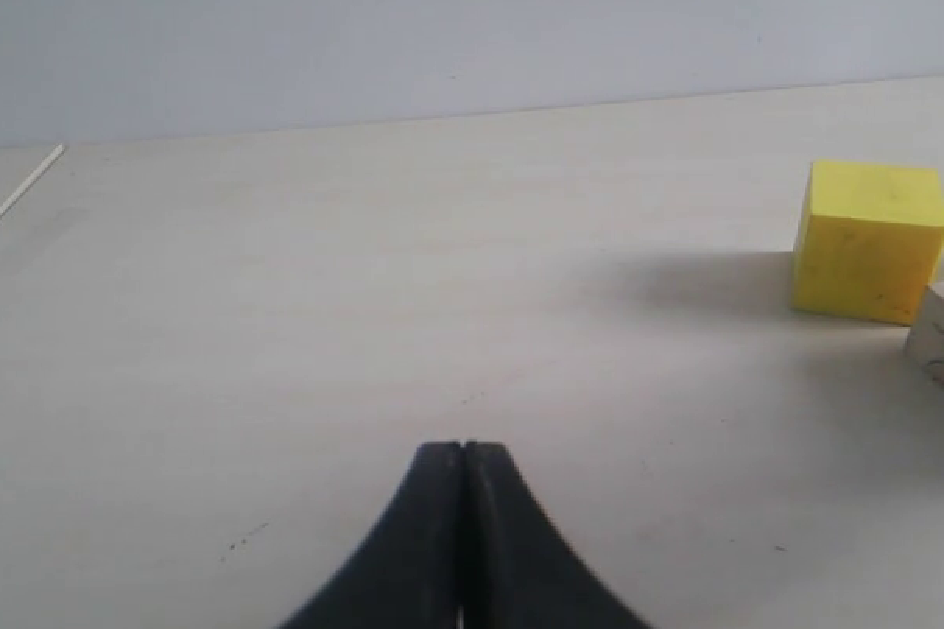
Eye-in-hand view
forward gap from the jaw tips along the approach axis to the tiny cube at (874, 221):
26 centimetres
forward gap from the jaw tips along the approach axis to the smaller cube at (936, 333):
23 centimetres
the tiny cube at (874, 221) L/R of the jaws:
right
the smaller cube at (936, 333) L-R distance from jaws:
right: 22 centimetres
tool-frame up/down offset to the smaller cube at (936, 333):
down: 7 centimetres
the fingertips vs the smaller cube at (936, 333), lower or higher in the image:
lower
